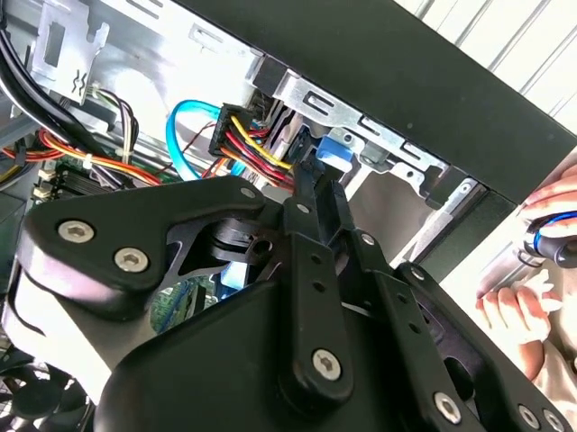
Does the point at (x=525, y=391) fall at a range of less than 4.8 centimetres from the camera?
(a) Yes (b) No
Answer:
(b)
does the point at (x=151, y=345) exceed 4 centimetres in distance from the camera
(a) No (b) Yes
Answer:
(b)
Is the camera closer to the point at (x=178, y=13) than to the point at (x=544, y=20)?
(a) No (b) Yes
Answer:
(b)
